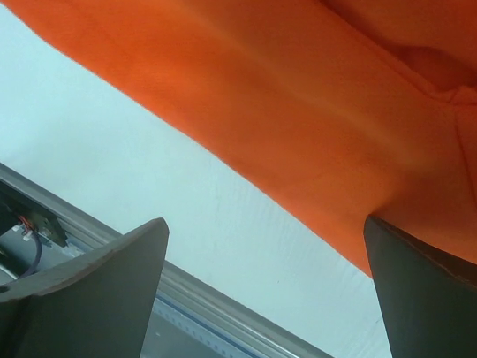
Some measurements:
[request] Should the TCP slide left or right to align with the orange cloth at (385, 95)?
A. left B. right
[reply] B. right
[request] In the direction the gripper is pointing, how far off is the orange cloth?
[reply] 1.4 cm.
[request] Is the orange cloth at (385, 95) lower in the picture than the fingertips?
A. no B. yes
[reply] A. no
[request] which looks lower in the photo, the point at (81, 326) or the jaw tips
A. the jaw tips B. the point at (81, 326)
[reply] B. the point at (81, 326)
